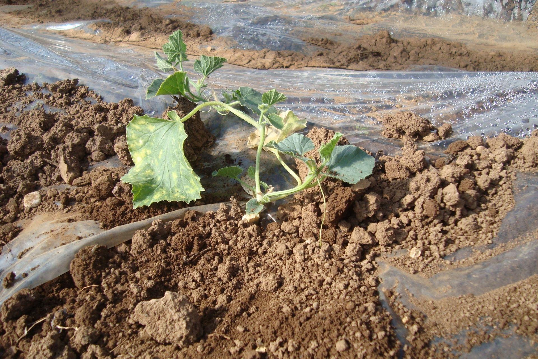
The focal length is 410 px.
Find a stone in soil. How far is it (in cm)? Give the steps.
Pixel: (169, 319)
Endpoints: (134, 308), (201, 330)
Size in the image = sqrt((201 - 134)**2 + (330 - 308)**2) = 71 px
Actual size ~ 6.6 cm
Depth = focal length * actual size / size in the image = 410 * 6.6 / 71 = 38.1 cm
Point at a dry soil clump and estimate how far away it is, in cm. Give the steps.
Pixel: (413, 127)
Endpoints: (381, 122), (450, 133)
Size in the image = sqrt((450 - 381)**2 + (133 - 122)**2) = 70 px
Actual size ~ 10.2 cm
Depth = focal length * actual size / size in the image = 410 * 10.2 / 70 = 59.7 cm
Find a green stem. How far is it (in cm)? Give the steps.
Pixel: (227, 107)
Endpoints: (194, 108), (261, 126)
Size in the image = sqrt((261 - 194)**2 + (126 - 108)**2) = 69 px
Actual size ~ 8.9 cm
Depth = focal length * actual size / size in the image = 410 * 8.9 / 69 = 52.9 cm
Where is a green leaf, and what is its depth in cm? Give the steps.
Pixel: (159, 161)
Endpoints: (146, 115), (170, 200)
Size in the image = sqrt((170 - 146)**2 + (200 - 115)**2) = 88 px
Actual size ~ 10.8 cm
Depth = focal length * actual size / size in the image = 410 * 10.8 / 88 = 50.3 cm
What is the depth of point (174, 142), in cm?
49.9
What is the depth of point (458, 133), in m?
0.61
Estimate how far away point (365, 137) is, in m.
0.61
